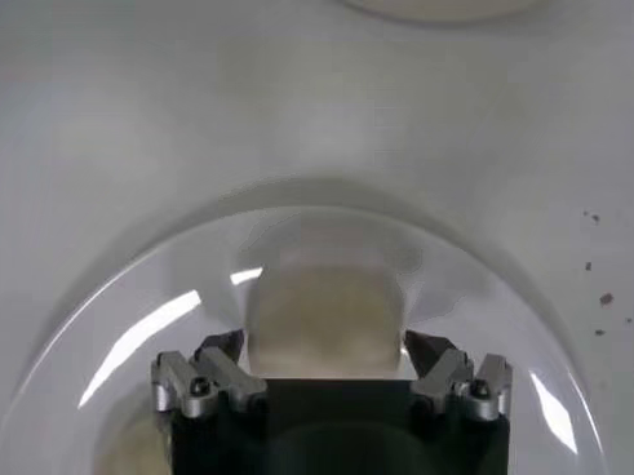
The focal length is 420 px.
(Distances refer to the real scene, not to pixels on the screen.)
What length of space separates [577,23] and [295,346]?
0.279 metres

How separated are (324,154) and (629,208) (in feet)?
0.643

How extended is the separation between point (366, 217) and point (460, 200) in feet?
0.238

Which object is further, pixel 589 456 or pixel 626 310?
pixel 626 310

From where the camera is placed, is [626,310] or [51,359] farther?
[626,310]

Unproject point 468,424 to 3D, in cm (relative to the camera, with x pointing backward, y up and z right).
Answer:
(-14.6, -6.4, 5.2)

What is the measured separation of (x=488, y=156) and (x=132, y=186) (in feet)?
0.719

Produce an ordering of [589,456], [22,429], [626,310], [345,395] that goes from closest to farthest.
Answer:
[345,395], [22,429], [589,456], [626,310]

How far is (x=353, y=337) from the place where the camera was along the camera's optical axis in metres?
0.240

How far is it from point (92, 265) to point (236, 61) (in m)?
0.151

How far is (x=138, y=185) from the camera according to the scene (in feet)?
0.814

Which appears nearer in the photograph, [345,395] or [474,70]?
[345,395]

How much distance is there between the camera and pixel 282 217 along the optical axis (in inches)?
8.86

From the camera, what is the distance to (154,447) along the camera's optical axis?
0.196 metres

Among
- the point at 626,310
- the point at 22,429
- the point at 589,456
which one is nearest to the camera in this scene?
the point at 22,429

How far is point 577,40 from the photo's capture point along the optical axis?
0.282 meters

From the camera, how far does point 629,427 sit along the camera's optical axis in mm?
255

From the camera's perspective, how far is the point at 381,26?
10.70 inches

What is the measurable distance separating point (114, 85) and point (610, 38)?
322 mm

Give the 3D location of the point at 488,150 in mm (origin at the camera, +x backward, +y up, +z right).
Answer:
(-268, 55, 108)

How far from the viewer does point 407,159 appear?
263mm

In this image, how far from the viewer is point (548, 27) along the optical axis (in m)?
0.281

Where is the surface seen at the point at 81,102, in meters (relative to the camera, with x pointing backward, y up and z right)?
(-0.252, 0.082, -0.143)
